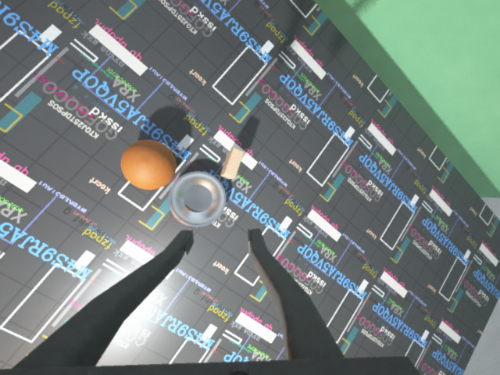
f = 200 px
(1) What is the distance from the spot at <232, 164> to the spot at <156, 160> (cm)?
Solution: 10 centimetres
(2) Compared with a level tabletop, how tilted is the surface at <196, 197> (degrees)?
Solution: 0°
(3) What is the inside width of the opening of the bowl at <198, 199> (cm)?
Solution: 8 centimetres
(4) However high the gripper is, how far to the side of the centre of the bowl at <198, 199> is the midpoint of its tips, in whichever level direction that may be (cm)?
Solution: 2 centimetres
